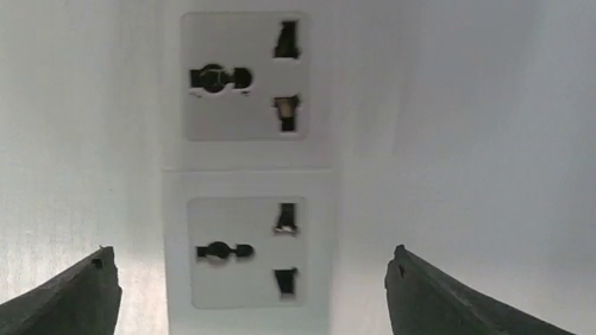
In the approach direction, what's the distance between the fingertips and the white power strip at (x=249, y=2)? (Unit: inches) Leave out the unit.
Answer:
1.6
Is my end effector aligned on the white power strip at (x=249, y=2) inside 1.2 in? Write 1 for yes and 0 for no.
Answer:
0
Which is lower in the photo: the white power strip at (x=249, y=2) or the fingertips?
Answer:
the fingertips
